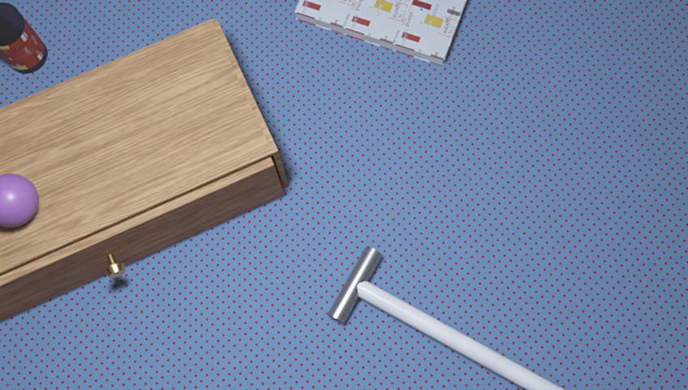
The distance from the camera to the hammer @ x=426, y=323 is 120 cm.
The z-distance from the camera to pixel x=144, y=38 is 137 cm.
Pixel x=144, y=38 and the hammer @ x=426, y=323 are 61 cm apart.
